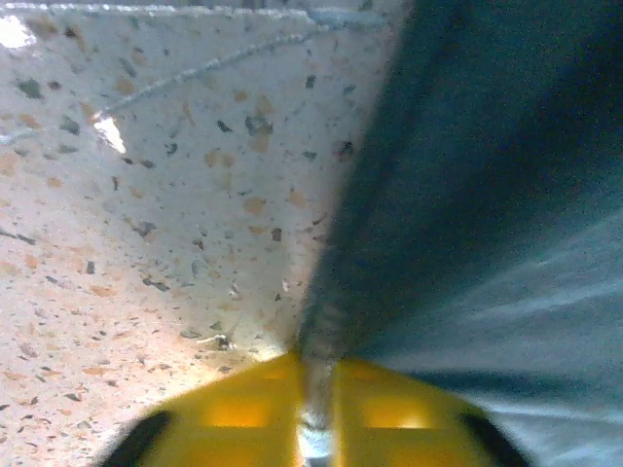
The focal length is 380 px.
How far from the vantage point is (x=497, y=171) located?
0.206ft

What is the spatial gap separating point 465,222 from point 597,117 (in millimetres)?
25

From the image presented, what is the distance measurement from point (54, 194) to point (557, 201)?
0.280ft

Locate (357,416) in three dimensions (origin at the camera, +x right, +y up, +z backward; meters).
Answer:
(0.008, -0.034, -0.069)

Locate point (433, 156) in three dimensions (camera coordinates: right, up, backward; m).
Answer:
(0.020, 0.012, -0.061)

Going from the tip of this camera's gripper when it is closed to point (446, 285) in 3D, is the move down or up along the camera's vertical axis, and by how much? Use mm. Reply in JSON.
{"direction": "up", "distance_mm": 24}

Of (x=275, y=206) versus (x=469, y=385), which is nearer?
(x=275, y=206)

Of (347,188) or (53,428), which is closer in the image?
(347,188)

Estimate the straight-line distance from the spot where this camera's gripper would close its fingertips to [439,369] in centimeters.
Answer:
3.1

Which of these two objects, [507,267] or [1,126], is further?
[507,267]

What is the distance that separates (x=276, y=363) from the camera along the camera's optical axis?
8.2 cm

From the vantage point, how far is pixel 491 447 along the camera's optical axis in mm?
55

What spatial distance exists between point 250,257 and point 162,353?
0.035 meters

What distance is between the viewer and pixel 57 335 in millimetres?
80

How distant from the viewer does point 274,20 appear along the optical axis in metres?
0.050

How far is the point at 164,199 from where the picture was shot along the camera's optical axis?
62 mm

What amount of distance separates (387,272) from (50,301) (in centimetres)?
6.7

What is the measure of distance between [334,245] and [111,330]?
0.051 metres

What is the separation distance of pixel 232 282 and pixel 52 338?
4.2 centimetres

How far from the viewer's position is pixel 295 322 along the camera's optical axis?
0.270 ft

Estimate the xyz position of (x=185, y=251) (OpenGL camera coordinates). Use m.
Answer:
(-0.023, -0.003, -0.069)

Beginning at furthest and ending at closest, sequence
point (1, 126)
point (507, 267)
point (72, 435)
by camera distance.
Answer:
point (72, 435) > point (507, 267) > point (1, 126)

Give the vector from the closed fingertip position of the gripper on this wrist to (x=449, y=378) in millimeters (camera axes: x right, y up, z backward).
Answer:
(35, -4, -5)

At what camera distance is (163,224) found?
0.213 ft

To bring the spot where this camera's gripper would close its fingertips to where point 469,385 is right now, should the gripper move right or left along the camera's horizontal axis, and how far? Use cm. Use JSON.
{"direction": "right", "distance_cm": 4.1}

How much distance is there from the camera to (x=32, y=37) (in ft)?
0.159

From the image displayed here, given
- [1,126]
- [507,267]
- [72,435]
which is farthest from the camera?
[72,435]
